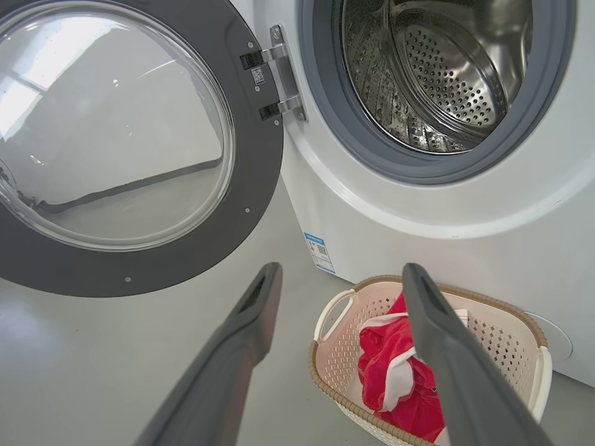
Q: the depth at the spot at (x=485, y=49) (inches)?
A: 22.9 inches.
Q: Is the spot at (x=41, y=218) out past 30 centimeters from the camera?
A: Yes.
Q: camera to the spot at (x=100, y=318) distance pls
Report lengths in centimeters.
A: 92.5 centimeters.
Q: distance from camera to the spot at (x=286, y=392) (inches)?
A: 21.5 inches.
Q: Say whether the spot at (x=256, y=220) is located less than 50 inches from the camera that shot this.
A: Yes.
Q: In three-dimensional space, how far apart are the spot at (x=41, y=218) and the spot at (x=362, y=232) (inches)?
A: 18.1 inches.
